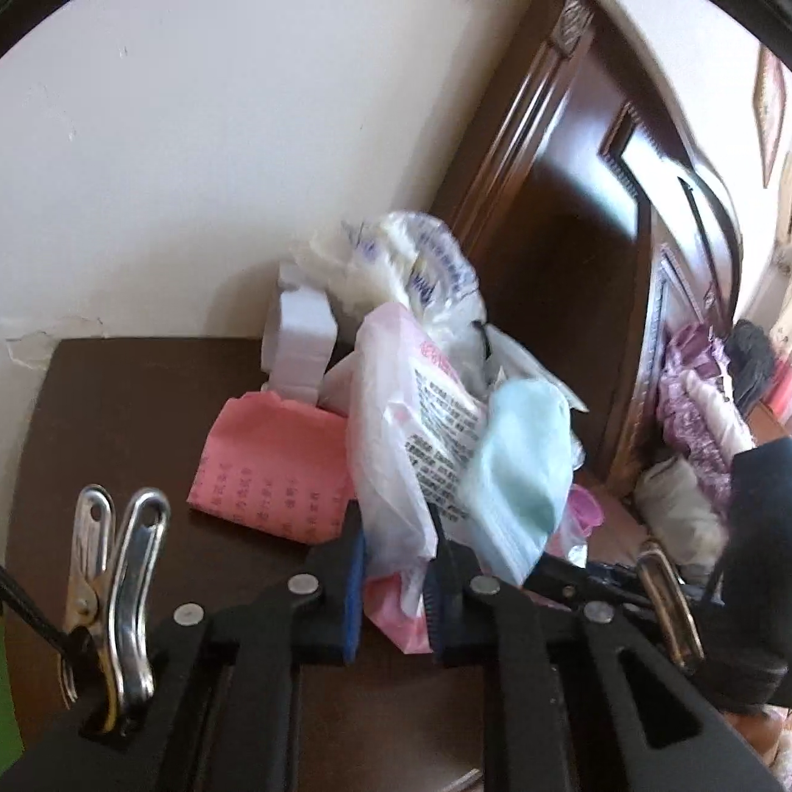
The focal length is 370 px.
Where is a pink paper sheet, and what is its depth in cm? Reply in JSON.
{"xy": [272, 471], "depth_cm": 16.4}
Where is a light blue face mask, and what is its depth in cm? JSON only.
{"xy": [516, 482], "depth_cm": 13.4}
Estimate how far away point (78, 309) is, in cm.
19.8
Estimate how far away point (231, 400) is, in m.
0.165
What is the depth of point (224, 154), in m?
0.188
